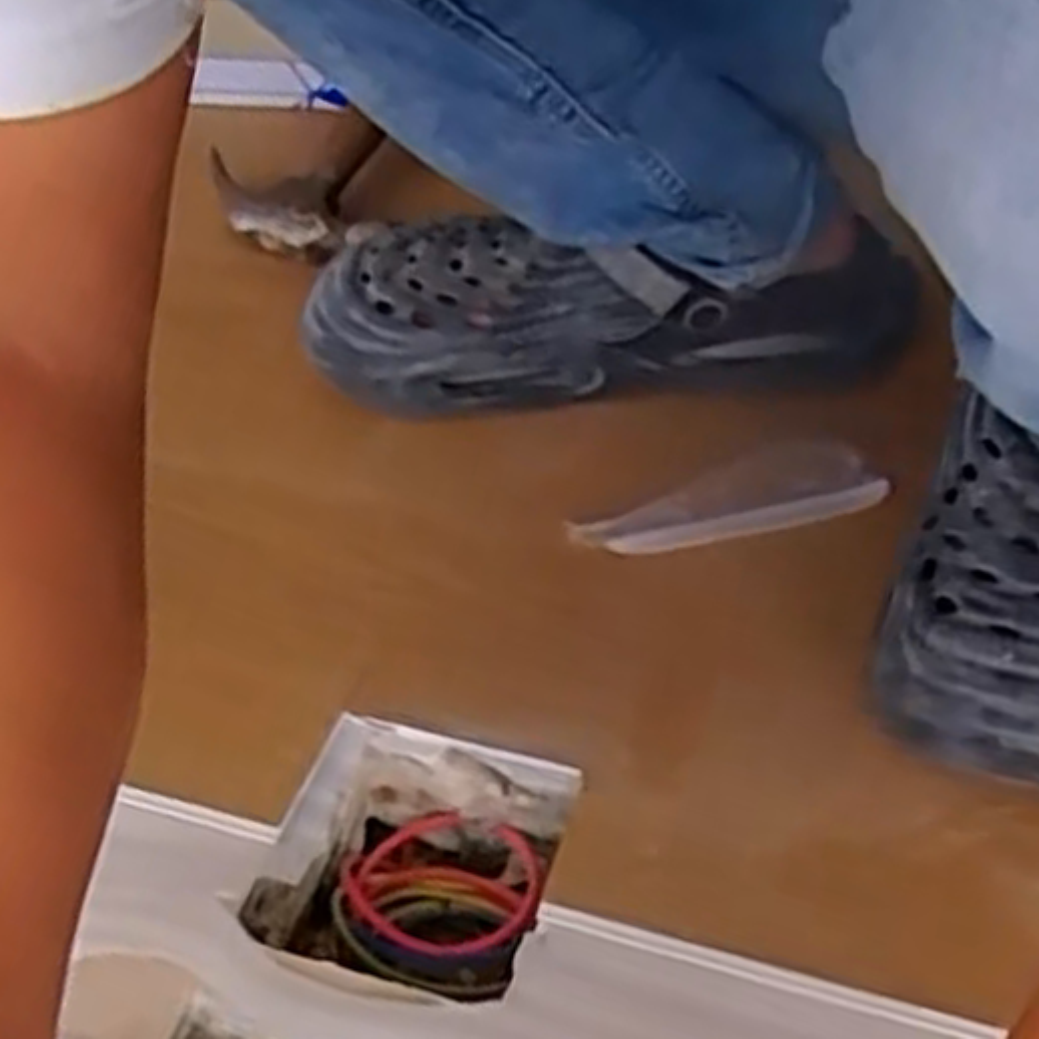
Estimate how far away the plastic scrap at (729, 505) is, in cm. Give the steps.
Edge pixels: (569, 535), (869, 467)
True size: about 13.8 cm
Apparent size = sqrt((869 - 569)^2 + (535 - 467)^2) = 308 px
Focal length: about 1390 px
Depth = focal length * true size / apparent size = 1390 * 13.8 / 308 = 62.3 cm
